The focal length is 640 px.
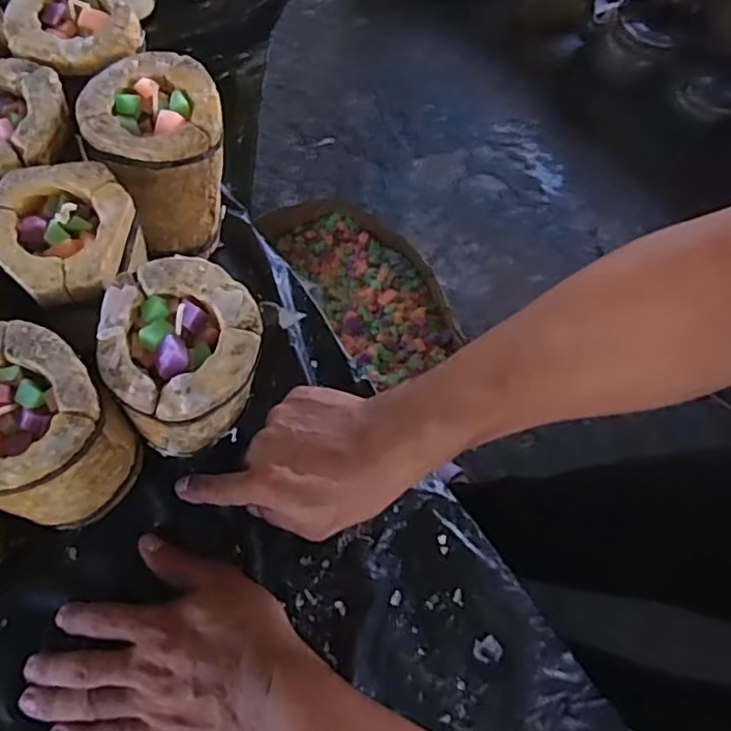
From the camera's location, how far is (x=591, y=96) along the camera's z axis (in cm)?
150.3

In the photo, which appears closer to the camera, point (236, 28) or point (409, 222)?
point (236, 28)

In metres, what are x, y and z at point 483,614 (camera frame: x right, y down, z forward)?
(0.075, 0.162, 0.478)

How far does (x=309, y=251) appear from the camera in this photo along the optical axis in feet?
3.66

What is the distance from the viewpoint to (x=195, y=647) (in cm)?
40.2

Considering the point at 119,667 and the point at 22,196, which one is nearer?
the point at 22,196

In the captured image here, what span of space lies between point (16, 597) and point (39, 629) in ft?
0.09

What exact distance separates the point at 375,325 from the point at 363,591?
65.9 cm

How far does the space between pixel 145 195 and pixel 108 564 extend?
0.851 feet

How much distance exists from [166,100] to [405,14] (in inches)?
51.06

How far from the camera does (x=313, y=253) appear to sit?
1114mm

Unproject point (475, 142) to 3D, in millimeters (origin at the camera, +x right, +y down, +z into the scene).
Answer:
(252, -527, 1484)

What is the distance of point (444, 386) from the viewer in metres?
0.41

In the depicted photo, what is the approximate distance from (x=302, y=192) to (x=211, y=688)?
1.17 meters

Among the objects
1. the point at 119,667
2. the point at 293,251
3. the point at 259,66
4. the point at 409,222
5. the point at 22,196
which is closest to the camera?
the point at 22,196

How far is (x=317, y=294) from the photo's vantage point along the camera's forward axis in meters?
1.09

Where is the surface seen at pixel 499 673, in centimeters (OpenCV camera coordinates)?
(8.1, 19.2, 46.3)

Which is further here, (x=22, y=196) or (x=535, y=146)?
(x=535, y=146)

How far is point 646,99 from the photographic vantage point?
4.906ft

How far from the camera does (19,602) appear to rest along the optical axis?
0.42 metres

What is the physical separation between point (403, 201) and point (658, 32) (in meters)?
0.70

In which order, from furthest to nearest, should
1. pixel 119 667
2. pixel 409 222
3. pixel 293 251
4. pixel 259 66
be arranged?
pixel 409 222 → pixel 293 251 → pixel 259 66 → pixel 119 667

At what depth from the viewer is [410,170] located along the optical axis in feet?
4.76
